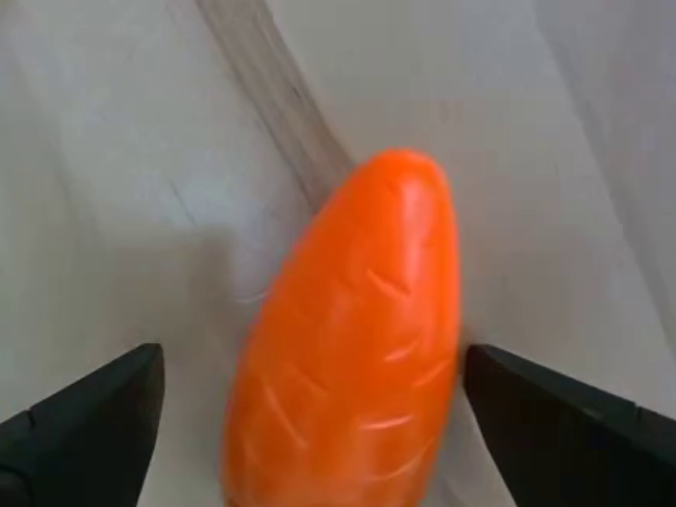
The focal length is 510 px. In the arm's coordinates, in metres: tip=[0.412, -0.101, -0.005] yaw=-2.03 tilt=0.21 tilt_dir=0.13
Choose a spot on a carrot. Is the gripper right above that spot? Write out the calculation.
Carrot: at (345, 367)
Spot straight below the gripper: (333, 365)
Gap right in the picture ≈ 0.002 m
Gap up in the picture ≈ 0.007 m
Picture right, in the arm's axes = (cos(yaw), sin(yaw)) = (cos(-2.03), sin(-2.03)) = (-0.443, -0.896)
Picture up, in the arm's axes = (-sin(yaw), cos(yaw)) = (0.896, -0.443)
Move = gap right * picture right + gap up * picture up = 0.002 * (-0.443, -0.896) + 0.007 * (0.896, -0.443) = (0.005, -0.005) m
New position = tip + move = (0.412, -0.101) + (0.005, -0.005) = (0.417, -0.106) m
Distance to move = sqrt(0.005^2 + (-0.005)^2) = 0.007 m
Lined up (within 0.02 m)? 0.007 < 0.02, so yes
